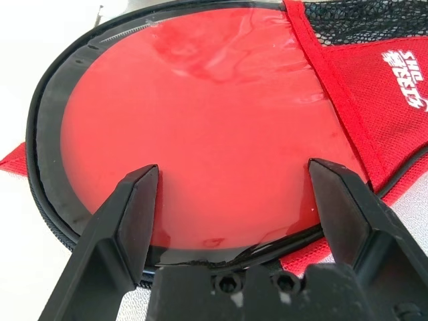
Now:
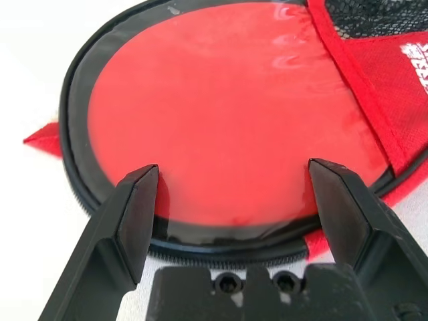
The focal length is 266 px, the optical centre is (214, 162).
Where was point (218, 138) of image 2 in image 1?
[195, 156]
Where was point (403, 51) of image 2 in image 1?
[385, 59]
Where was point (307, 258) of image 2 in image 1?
hidden
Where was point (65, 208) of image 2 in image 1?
[40, 234]
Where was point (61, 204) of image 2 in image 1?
[35, 229]
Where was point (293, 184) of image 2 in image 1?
[272, 204]
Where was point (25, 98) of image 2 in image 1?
out of view
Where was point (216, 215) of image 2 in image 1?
[193, 239]
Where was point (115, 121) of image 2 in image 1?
[90, 140]
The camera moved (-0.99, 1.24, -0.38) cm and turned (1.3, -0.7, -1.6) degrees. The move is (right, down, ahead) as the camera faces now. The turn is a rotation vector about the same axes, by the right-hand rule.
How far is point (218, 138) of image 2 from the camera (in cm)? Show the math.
In image 1: (195, 156)
Lens distortion: small
With the camera's turn undone = (195, 156) rotated by (-1.3, 0.7, 1.6) degrees = (198, 162)
Shift in y = 162 − 138 = 24 px
Pixels from centre = 162 − 162 = 0 px
Depth = (focal length × move down − pixels from centre × move ahead) / shift = (266 × 1.24 − 0 × (-0.38)) / 24 = (329.84 − 0) / 24 = 329.84 / 24 = 13.7 cm
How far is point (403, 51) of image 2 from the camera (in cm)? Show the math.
In image 1: (385, 59)
Lens distortion: small
With the camera's turn undone = (385, 59) rotated by (-1.3, 0.7, 1.6) degrees = (391, 70)
Shift in y = 70 − 51 = 19 px
Pixels from centre = 70 − 162 = -92 px
Depth = (focal length × move down − pixels from centre × move ahead) / shift = (266 × 1.24 − (-92) × (-0.38)) / 19 = (329.84 − 34.96) / 19 = 294.88 / 19 = 15.5 cm
